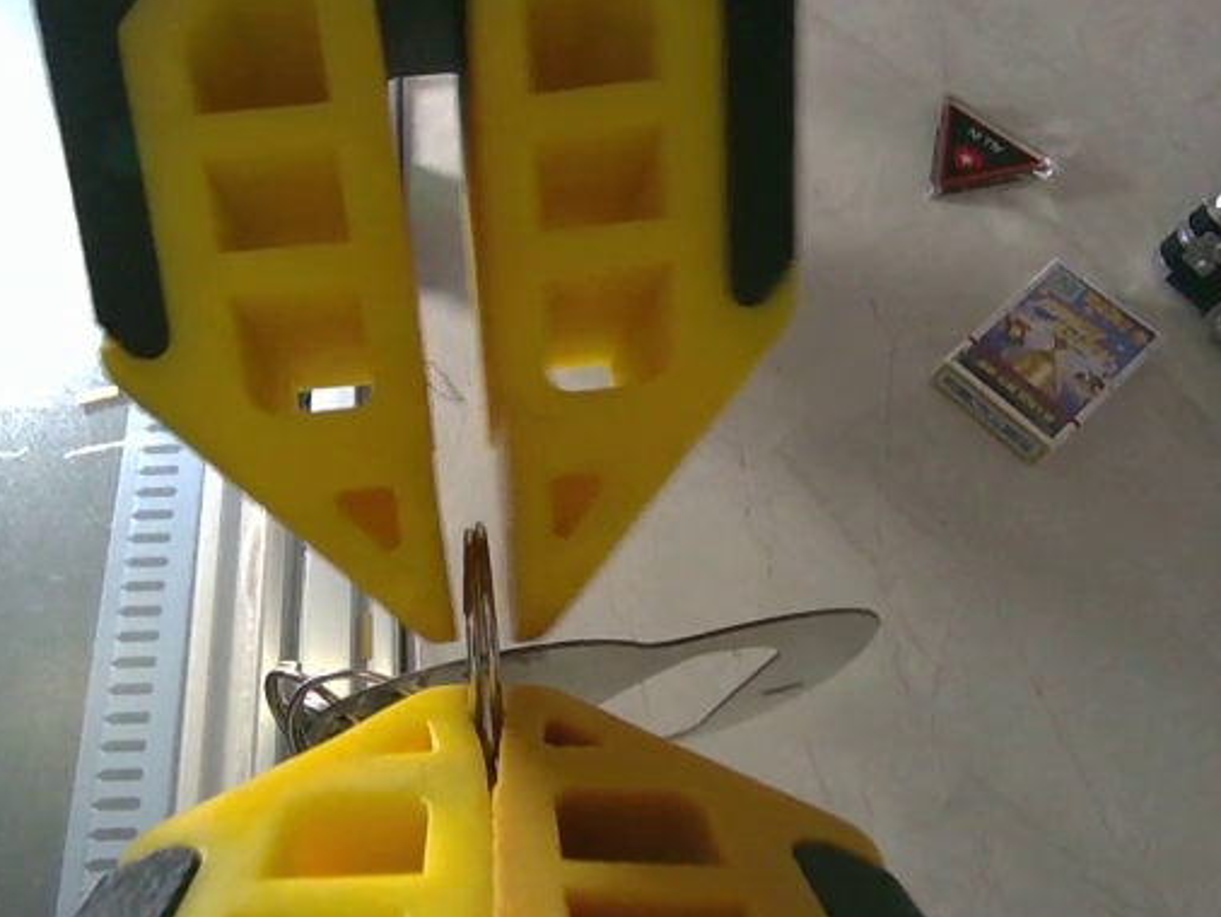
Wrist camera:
Query: Between the red triangle and the image centre, which has the larger pixel x-coordinate, the object or the centre?
Result: The object
Query: To slide the red triangle away from the centre of the photo, which side of it should you push on, right or left?
Result: Left
